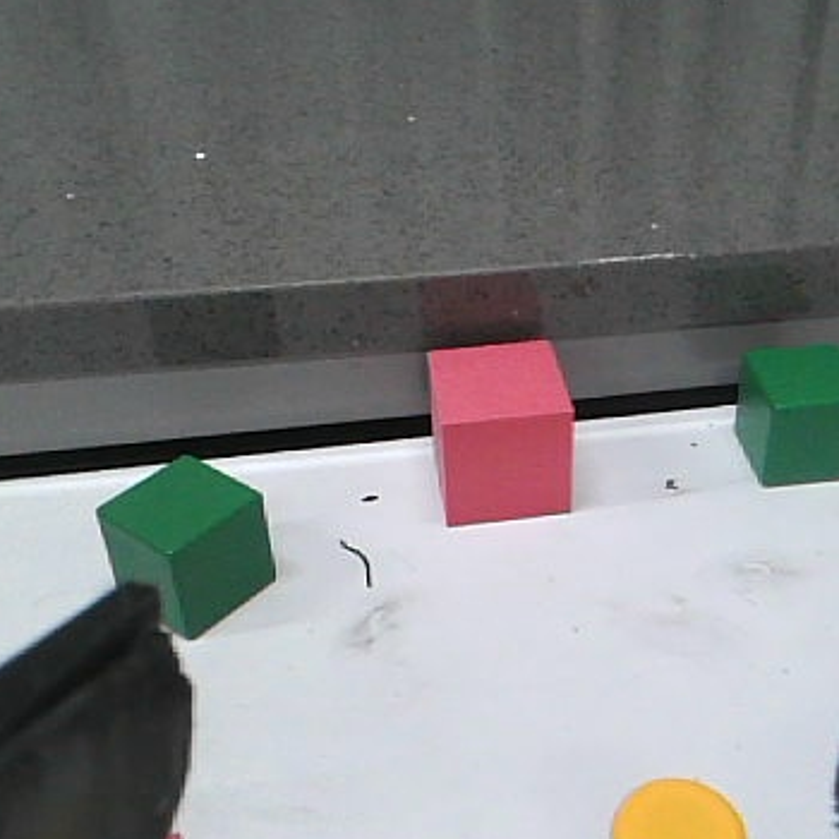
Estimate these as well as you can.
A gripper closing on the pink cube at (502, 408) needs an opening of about 6 centimeters.
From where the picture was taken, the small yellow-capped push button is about 33 centimeters away.
